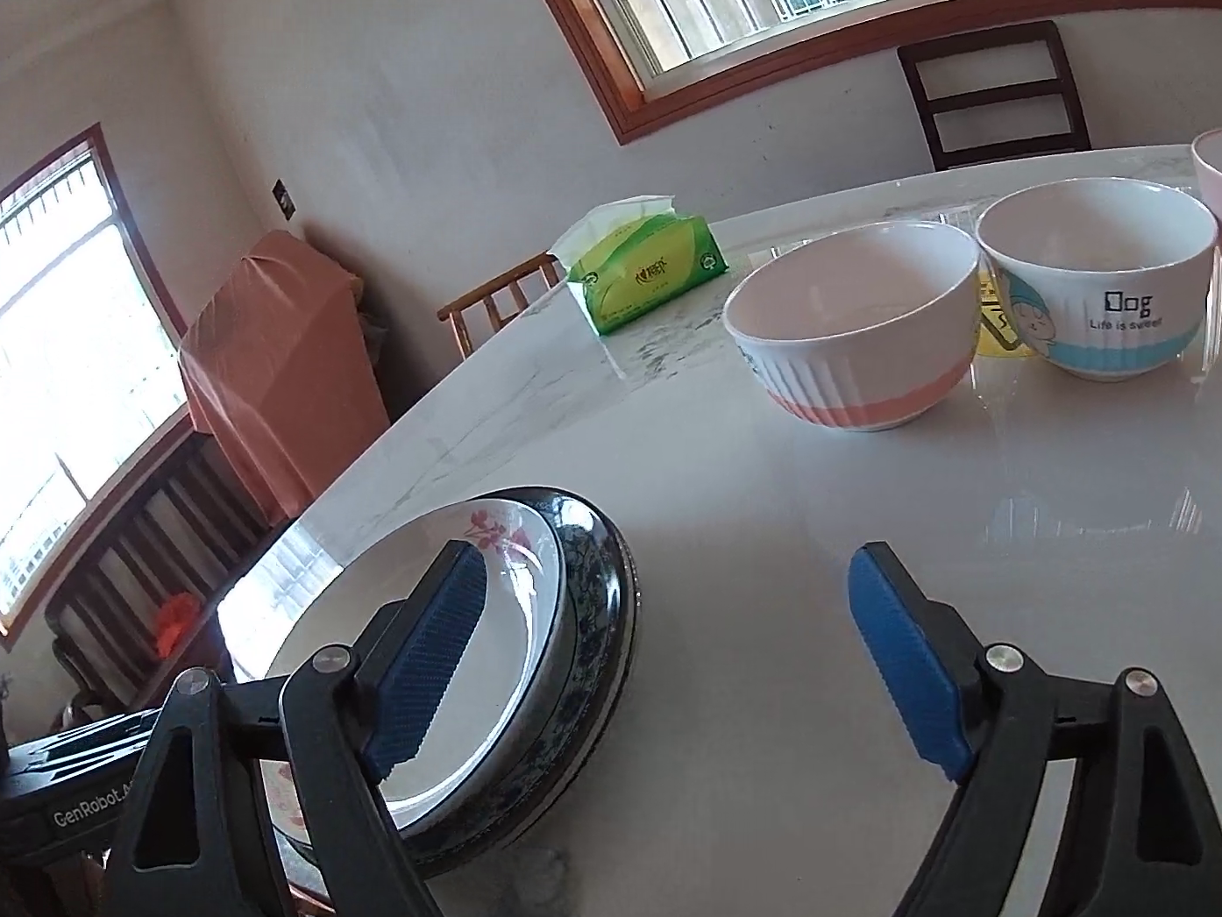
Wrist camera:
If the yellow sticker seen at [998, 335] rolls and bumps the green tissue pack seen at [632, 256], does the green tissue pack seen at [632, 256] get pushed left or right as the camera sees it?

left

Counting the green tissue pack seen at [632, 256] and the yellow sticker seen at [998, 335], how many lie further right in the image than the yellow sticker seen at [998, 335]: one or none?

none

